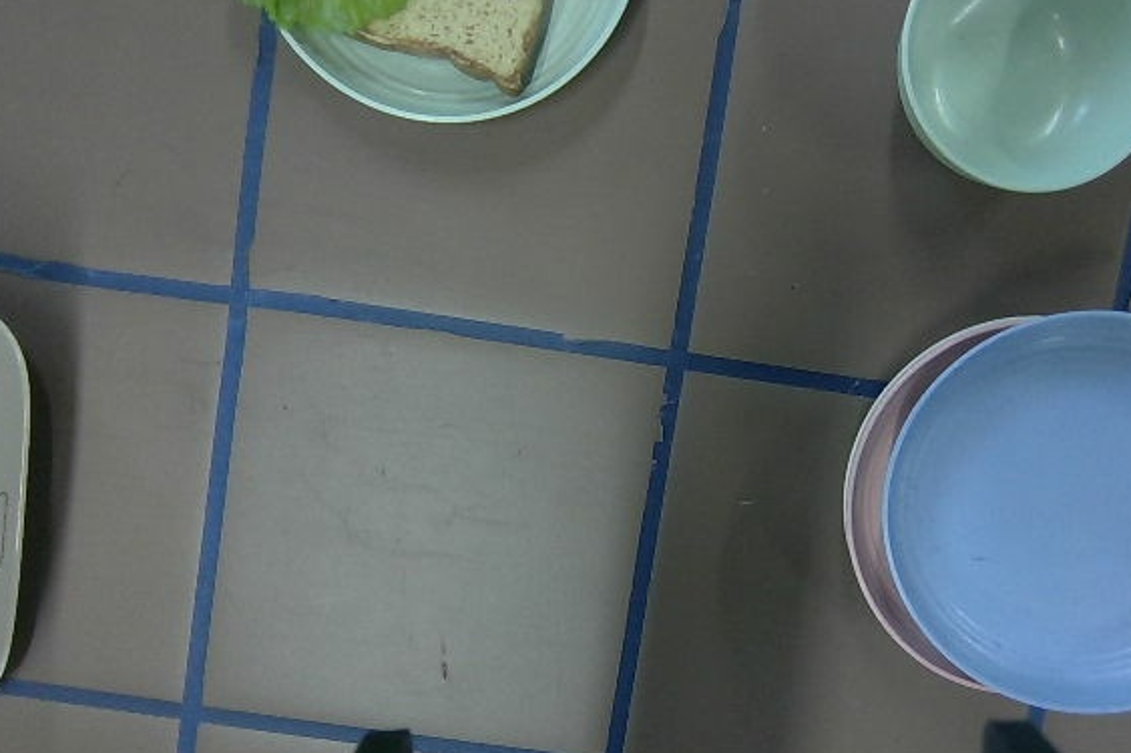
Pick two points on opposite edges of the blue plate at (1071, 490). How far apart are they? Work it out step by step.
Real size ~ 19.3 cm
Edges: (1070, 314), (1070, 709)
Size in the image = 709 - 314 = 395 px
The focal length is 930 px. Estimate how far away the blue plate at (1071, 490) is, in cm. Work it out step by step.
Depth = focal length * real size / size in the image = 930 * 19.3 / 395 = 45.4 cm
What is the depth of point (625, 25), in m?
0.501
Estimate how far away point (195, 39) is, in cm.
49.6
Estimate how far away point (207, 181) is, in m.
0.504
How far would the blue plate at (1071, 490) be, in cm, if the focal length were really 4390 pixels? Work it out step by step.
Depth = focal length * real size / size in the image = 4390 * 19.3 / 395 = 214.5 cm
